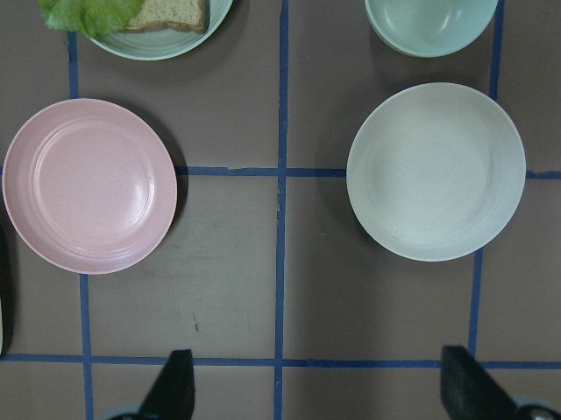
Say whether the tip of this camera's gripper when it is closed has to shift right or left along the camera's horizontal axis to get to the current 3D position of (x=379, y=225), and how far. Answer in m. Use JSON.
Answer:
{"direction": "right", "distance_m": 0.101}

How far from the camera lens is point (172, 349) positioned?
514mm

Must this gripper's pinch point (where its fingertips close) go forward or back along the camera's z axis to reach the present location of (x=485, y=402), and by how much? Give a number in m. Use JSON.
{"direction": "back", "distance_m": 0.046}

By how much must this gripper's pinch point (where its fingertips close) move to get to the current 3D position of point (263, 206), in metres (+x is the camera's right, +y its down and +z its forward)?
(-0.036, -0.064, 0.330)

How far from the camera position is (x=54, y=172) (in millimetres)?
483

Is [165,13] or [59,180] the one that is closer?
[165,13]

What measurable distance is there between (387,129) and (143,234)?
0.31 metres

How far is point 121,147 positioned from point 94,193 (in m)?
0.07

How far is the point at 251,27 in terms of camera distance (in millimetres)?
463

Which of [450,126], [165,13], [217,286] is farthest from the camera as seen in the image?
[217,286]

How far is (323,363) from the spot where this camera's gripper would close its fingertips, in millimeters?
381

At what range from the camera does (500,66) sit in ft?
1.53

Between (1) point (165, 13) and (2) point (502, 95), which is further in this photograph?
(2) point (502, 95)

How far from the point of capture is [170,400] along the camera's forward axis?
11.9 centimetres

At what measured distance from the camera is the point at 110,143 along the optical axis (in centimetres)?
47.9

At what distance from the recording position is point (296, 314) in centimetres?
50.7

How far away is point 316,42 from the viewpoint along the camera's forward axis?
0.47 metres

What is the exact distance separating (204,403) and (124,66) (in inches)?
16.87

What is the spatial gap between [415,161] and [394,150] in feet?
0.09

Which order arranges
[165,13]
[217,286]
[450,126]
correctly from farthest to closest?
[217,286]
[450,126]
[165,13]

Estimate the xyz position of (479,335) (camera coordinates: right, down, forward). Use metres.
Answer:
(0.246, 0.156, 0.509)

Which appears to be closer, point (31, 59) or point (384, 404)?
point (31, 59)

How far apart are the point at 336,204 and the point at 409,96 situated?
146 millimetres

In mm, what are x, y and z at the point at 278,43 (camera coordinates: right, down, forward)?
(-5, -193, 465)

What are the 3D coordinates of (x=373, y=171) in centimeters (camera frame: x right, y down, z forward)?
(10.6, -4.6, 47.2)

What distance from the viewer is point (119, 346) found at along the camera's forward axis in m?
0.51

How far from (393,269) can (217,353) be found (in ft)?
0.80
